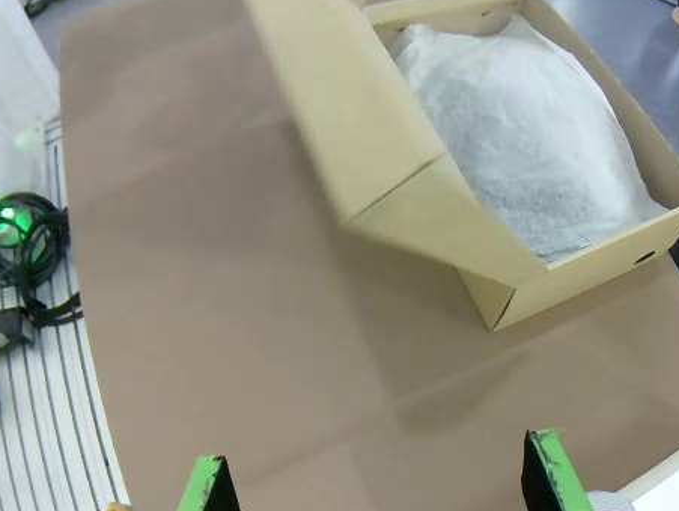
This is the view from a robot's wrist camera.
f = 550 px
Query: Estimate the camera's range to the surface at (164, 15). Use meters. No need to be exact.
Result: 0.75m
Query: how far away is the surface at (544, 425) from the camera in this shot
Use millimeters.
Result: 440mm
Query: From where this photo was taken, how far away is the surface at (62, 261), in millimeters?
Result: 741mm
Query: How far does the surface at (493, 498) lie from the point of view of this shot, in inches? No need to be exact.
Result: 16in
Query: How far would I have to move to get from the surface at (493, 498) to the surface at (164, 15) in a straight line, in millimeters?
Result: 773mm
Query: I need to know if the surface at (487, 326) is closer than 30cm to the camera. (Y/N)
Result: N
